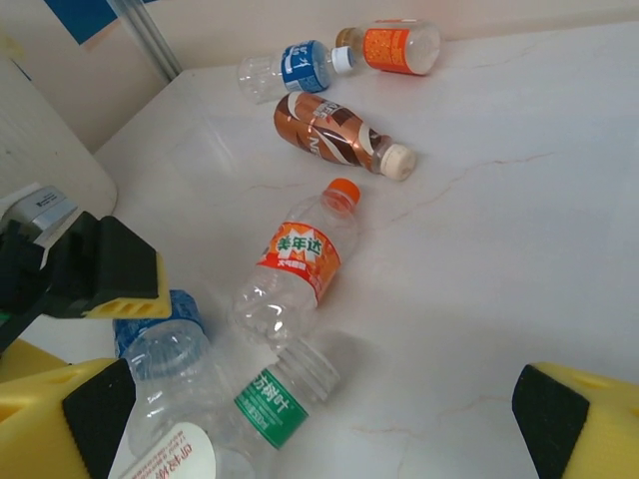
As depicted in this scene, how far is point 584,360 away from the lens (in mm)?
227

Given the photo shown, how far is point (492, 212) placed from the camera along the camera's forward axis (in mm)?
316

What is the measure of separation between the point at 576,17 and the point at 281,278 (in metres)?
0.45

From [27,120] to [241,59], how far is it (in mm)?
417

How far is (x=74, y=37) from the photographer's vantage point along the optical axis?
0.68 m

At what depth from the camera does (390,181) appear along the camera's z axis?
38.0cm

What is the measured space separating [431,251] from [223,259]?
0.20m

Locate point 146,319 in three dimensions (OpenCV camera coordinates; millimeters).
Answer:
(-125, 59, 286)

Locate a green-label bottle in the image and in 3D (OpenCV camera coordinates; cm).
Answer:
(272, 404), at (-2.6, 9.6, 22.7)

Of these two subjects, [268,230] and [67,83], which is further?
[67,83]

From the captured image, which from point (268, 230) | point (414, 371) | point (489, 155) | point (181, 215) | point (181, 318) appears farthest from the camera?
point (181, 215)

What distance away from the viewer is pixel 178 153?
1.879 ft

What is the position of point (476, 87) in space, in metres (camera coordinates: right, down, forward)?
(0.175, -0.168, 0.429)

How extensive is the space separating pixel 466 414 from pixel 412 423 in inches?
1.26

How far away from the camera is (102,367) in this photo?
0.08m

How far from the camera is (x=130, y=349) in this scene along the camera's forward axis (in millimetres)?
282

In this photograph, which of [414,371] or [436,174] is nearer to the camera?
[414,371]

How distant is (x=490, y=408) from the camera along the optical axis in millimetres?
227
